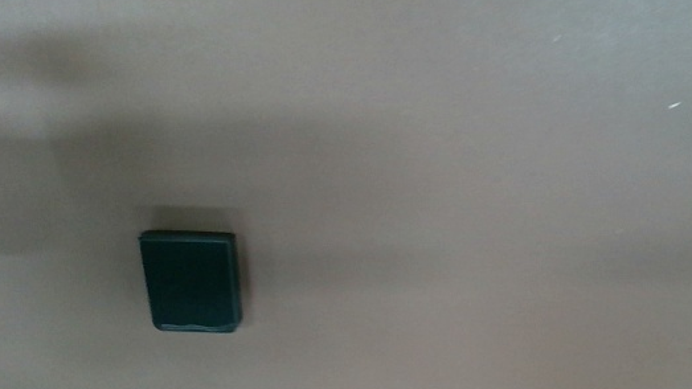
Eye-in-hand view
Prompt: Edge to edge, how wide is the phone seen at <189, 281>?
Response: Just about 7.3cm.

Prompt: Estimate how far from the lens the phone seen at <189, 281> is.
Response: Approximately 40.0cm.

